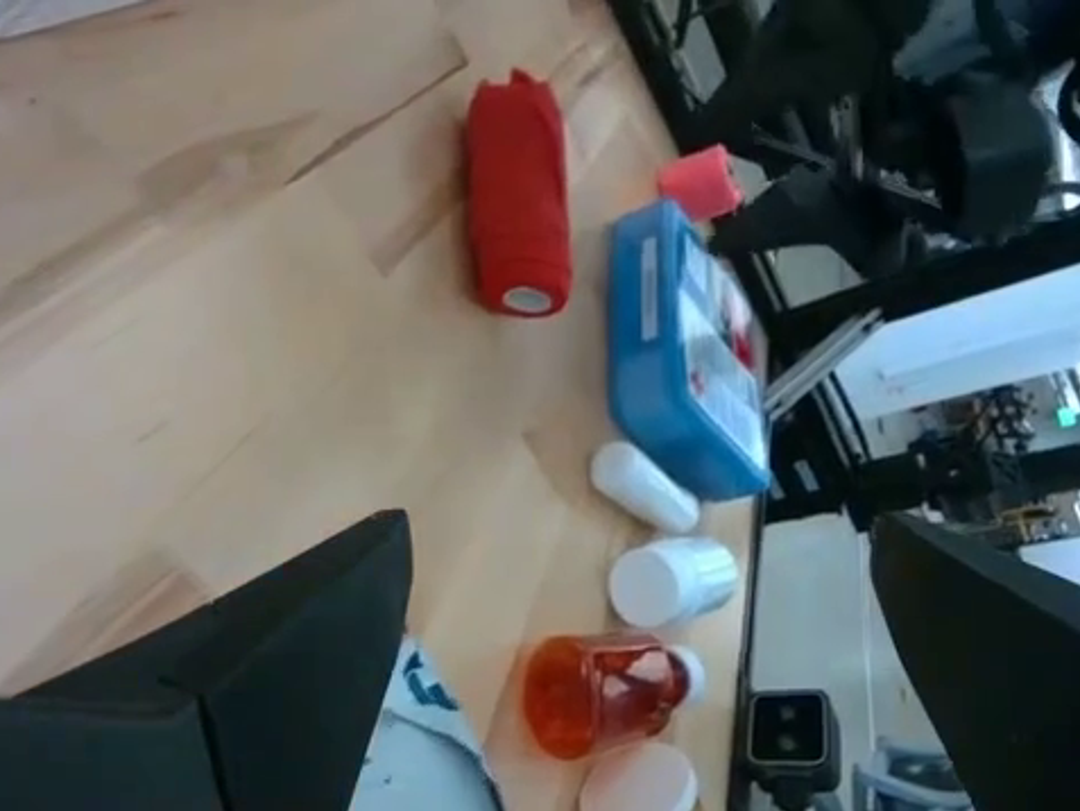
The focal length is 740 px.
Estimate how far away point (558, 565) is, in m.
0.340
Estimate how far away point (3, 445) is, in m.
0.158
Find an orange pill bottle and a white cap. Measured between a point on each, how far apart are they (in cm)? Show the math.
Orange pill bottle: at (610, 680), depth ≈ 27.8 cm
White cap: at (641, 782), depth ≈ 29.0 cm
Gap across the image ≈ 4.7 cm
Depth gap = 29.0 − 27.8 = 1.2 cm
Distance = √(gap across the image² + depth gap²) = √(4.7² + 1.2²) = 4.9 cm
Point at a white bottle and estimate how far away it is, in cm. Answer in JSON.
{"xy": [630, 479], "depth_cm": 37.1}
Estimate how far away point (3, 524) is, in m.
0.154
